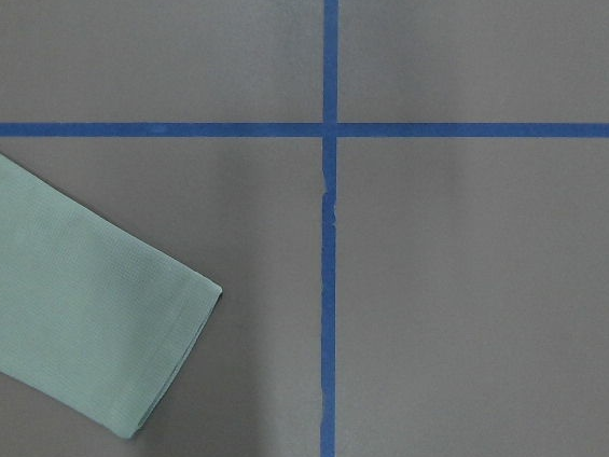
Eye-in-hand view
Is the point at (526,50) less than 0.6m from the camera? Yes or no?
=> yes
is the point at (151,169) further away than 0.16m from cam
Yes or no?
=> yes
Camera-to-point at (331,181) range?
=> 0.352m
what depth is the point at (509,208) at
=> 0.348m
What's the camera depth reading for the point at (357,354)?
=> 0.349m
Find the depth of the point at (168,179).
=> 0.355m
